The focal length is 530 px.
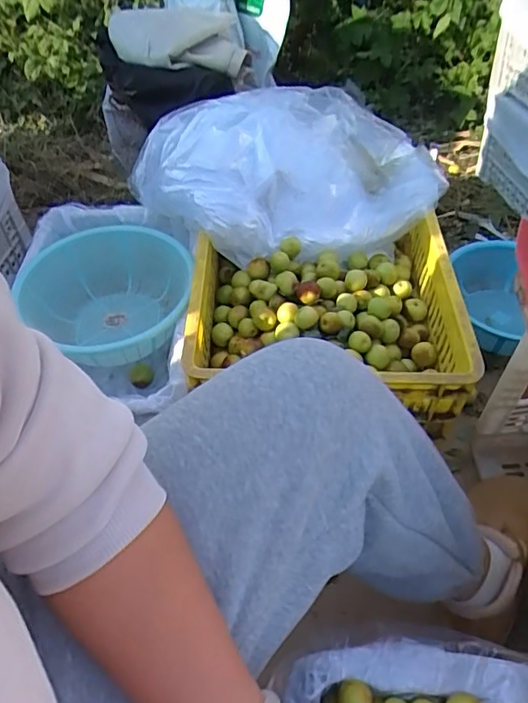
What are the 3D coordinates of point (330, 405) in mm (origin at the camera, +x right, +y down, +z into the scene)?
(51, 41, 406)

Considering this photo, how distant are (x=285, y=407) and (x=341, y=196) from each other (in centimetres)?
58.6

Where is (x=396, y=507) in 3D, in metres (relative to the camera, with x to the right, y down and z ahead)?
(0.111, 0.131, 0.445)

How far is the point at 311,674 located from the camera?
464mm

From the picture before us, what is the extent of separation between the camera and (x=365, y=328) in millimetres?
768

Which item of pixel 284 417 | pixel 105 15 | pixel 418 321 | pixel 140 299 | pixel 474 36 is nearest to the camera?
pixel 284 417

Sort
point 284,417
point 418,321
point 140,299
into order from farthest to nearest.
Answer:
point 140,299 > point 418,321 > point 284,417

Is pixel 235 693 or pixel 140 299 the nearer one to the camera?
pixel 235 693

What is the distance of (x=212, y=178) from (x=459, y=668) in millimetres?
674

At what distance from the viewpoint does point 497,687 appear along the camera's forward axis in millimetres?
457

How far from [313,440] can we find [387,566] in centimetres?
18.8

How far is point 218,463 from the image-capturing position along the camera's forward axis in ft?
1.26

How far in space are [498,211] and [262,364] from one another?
1133mm

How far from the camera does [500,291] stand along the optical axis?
112.5cm

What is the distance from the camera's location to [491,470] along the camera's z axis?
868 mm

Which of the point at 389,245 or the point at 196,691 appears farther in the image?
the point at 389,245

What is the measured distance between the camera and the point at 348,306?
80.0 centimetres

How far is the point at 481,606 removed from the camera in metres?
0.62

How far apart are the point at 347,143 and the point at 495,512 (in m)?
0.63

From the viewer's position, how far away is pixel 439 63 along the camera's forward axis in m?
1.95

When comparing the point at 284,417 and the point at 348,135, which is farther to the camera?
the point at 348,135

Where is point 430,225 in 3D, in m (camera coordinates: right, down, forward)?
(0.254, -0.193, 0.811)

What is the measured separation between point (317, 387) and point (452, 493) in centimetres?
20.8
